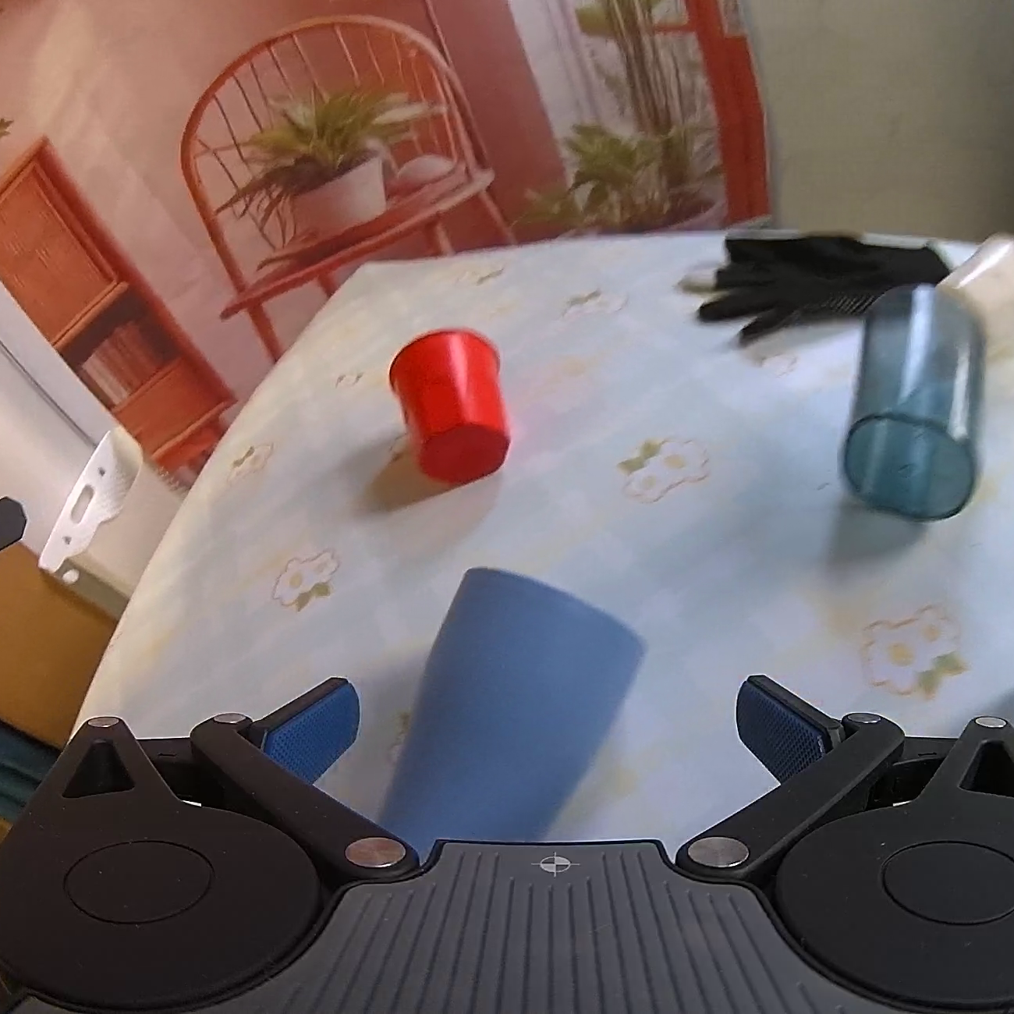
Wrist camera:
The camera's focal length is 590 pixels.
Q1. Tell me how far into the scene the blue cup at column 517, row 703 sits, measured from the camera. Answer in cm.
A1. Somewhere near 16.7cm.

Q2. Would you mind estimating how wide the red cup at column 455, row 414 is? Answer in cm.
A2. Maybe 5.4cm.

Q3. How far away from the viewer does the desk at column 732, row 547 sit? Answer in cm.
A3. It's 25.1cm away.

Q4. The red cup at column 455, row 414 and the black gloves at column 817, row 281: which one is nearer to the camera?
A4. the red cup

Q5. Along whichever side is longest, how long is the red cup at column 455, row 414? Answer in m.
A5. It's about 0.087m long.

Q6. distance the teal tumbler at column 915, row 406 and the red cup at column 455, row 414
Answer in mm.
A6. 211mm

